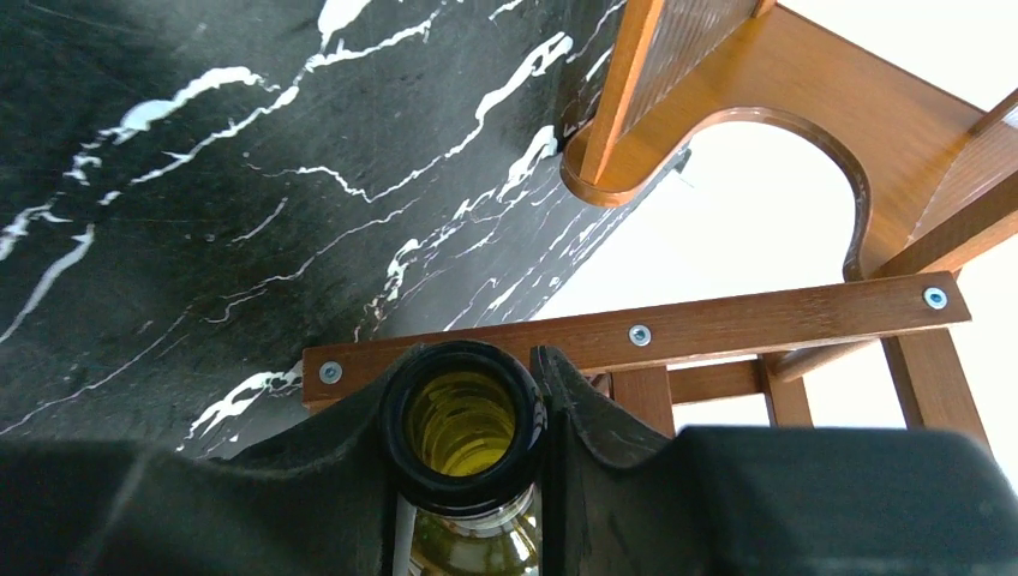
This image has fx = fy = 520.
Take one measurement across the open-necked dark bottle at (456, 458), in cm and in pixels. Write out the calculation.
True span: about 2.9 cm
Endpoints: (389, 458), (539, 458)
Apparent span = 539 - 389 = 150 px
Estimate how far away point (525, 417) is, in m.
0.10
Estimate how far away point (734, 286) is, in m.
0.55
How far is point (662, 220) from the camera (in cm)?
58.3
